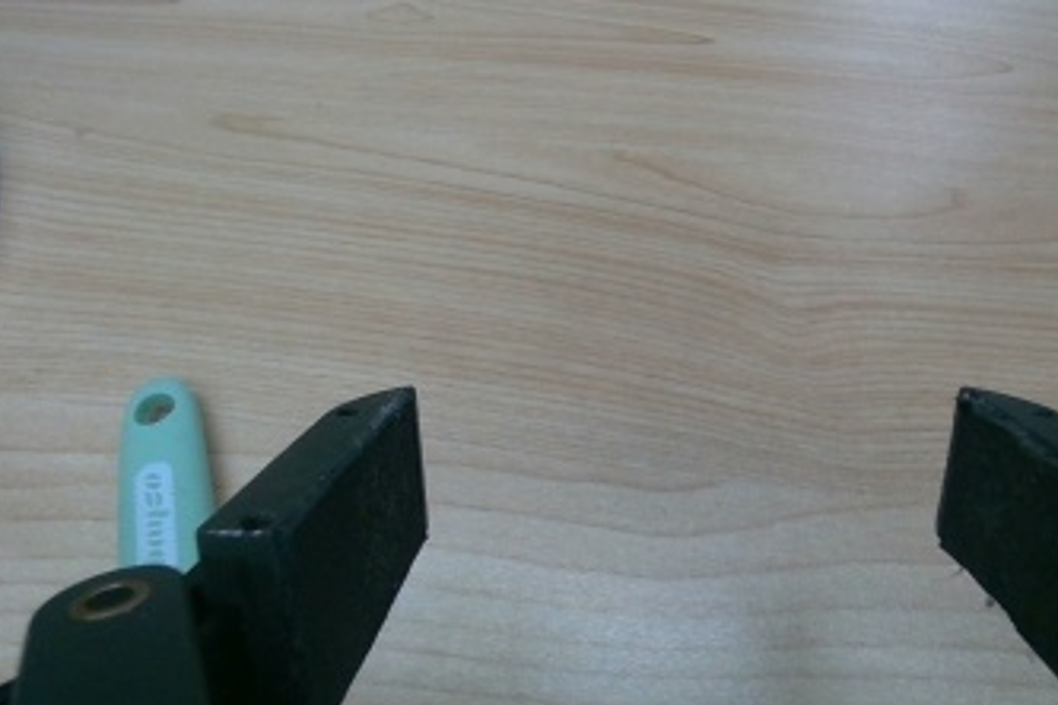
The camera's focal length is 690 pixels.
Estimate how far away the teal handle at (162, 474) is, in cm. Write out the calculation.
Actual span ≈ 1.7 cm
Endpoints: (119, 474), (211, 474)
Span in pixels = 211 - 119 = 92 px
Depth = focal length · actual span / span in pixels = 690 · 1.7 / 92 = 12.8 cm
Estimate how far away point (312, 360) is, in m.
0.160
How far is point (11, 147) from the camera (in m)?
0.191
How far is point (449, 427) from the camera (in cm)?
15.3
